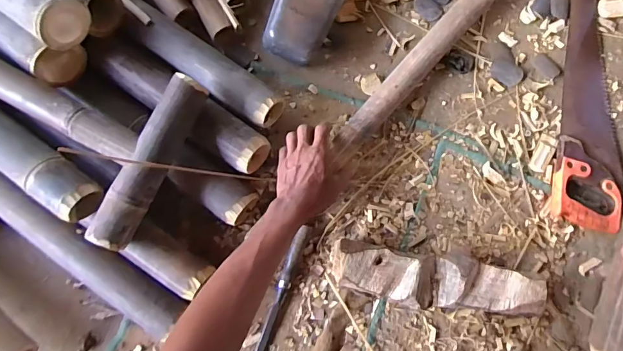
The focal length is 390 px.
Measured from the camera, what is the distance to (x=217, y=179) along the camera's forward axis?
0.642m

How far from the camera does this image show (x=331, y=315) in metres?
0.646

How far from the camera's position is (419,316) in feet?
2.096

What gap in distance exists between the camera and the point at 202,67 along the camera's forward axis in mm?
669

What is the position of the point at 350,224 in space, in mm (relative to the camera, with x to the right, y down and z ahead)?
(70, 83, 671)

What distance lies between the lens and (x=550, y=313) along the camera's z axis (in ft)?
2.034

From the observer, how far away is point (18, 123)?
633mm

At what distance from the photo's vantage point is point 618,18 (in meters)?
0.683

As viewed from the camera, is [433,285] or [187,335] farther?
[433,285]

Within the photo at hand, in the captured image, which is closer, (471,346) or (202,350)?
(202,350)

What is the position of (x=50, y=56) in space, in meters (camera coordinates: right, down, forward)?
(-0.390, -0.179, 0.634)

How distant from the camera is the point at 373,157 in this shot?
0.691 meters

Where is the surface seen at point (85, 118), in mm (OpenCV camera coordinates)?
(-316, -81, 590)

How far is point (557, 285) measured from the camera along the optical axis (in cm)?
62.8

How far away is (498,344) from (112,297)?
613mm

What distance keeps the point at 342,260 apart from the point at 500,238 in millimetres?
278

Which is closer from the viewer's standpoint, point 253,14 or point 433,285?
point 433,285

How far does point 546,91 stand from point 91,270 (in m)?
0.818

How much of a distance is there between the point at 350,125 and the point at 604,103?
474 mm

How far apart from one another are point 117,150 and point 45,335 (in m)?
0.349

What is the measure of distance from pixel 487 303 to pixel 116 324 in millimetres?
592

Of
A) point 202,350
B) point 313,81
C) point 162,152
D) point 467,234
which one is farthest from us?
point 313,81

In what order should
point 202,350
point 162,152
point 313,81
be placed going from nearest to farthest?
point 202,350 < point 162,152 < point 313,81
